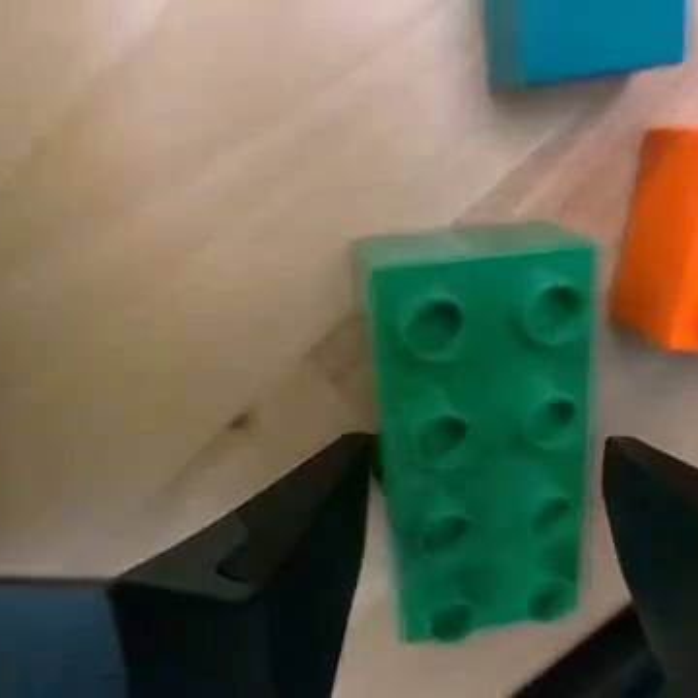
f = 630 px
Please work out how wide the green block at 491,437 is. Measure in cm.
The physical width of the green block at 491,437 comes out to 3.2 cm.
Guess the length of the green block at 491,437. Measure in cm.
Measured along its longest side, the green block at 491,437 is about 6.6 cm.
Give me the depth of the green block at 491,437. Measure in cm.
Seen from the camera, the green block at 491,437 lies at a depth of 9.3 cm.
